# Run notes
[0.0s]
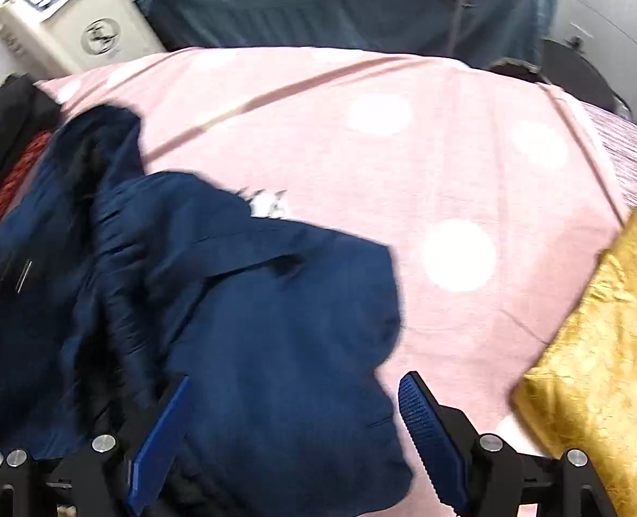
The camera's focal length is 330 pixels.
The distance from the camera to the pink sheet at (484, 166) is thirteen inches.
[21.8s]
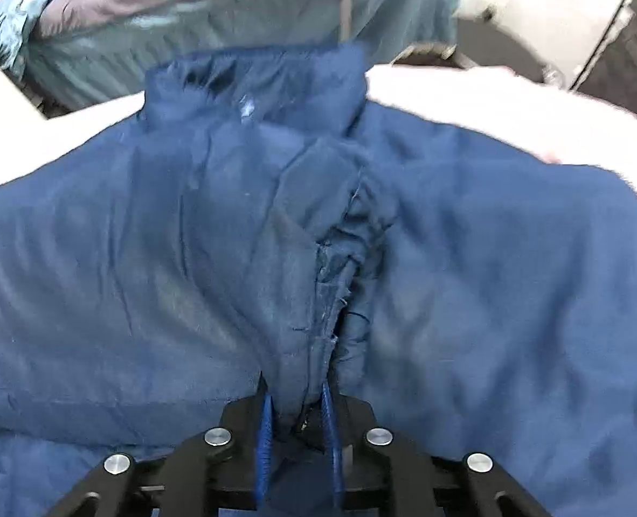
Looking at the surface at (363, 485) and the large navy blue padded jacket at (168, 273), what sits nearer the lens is the surface at (363, 485).
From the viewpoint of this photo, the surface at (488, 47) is twenty-five inches away.
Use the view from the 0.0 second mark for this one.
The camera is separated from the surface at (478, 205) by twelve inches.
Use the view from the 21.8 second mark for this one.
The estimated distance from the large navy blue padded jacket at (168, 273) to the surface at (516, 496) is five inches.
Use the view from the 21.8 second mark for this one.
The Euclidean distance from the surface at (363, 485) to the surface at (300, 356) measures two inches.
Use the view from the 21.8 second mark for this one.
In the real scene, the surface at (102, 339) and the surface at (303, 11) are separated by twenty-three inches, point to point.
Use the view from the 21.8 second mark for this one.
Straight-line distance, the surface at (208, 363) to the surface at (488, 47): thirty-six inches.
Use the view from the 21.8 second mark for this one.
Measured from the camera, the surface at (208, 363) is four inches away.
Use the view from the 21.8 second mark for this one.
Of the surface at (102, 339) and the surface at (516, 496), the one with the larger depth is the surface at (102, 339).
